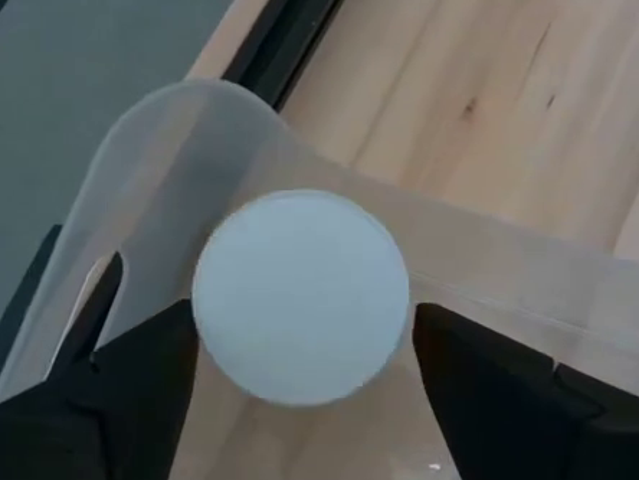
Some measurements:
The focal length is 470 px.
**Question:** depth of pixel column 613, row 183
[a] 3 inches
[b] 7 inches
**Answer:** b

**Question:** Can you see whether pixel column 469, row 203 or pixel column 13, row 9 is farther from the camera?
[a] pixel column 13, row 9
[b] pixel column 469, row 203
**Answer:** a

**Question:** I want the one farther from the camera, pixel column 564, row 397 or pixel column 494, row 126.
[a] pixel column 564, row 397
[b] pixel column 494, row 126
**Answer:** b

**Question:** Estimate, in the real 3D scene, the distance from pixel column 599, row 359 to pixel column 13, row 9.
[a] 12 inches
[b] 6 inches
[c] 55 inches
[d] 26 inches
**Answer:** c

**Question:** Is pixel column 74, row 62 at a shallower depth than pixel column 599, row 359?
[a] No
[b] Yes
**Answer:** a

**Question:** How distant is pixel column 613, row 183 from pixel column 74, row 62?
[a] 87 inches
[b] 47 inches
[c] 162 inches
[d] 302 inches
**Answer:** b

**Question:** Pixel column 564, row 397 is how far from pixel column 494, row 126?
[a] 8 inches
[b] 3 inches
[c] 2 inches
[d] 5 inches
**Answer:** d

